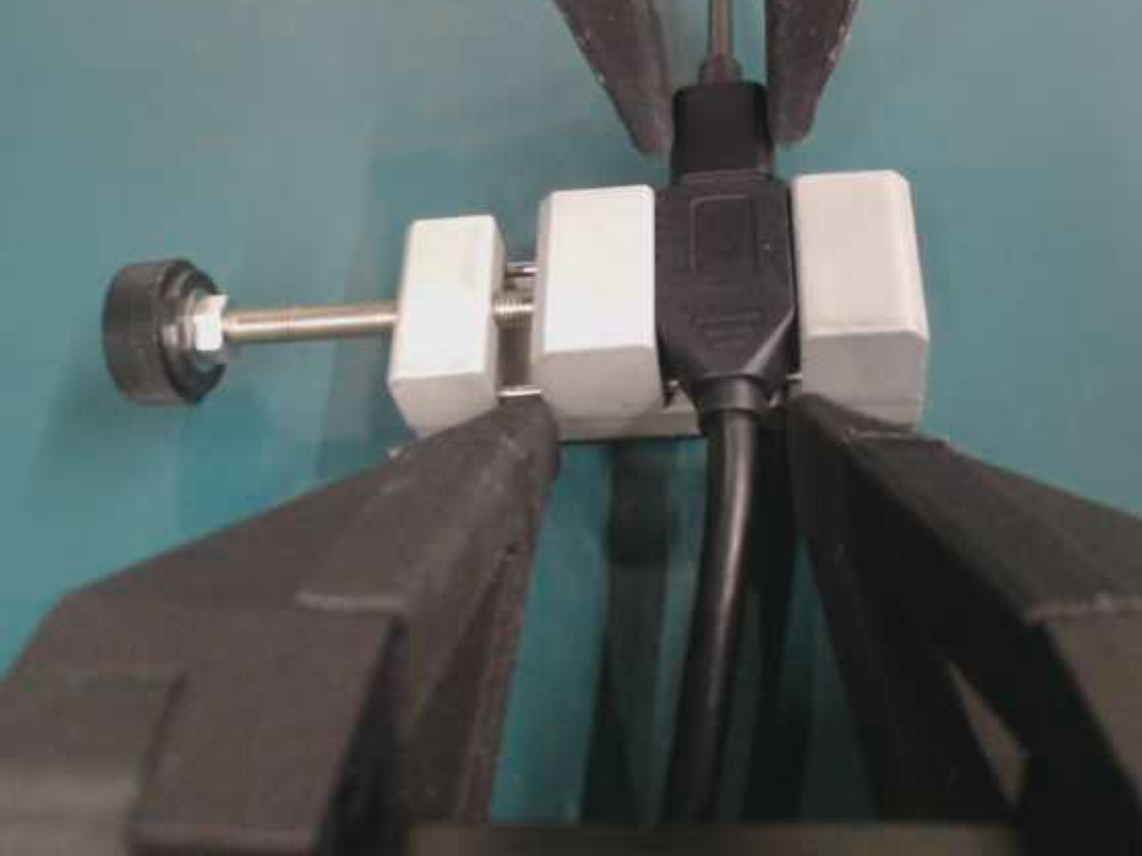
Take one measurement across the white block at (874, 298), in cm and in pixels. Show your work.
Actual size ≈ 1.4 cm
Opposite edges: (800, 303), (922, 296)
Apparent size = √((922 - 800)² + (303 - 296)²) = 122 px
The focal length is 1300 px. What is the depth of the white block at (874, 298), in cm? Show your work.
Depth = focal length · actual size / apparent size = 1300 · 1.4 / 122 = 14.9 cm
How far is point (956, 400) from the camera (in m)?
0.156
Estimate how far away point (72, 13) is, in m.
0.210
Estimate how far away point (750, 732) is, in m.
0.134
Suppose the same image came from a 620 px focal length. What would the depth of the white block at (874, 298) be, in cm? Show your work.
Depth = focal length · actual size / apparent size = 620 · 1.4 / 122 = 7.1 cm
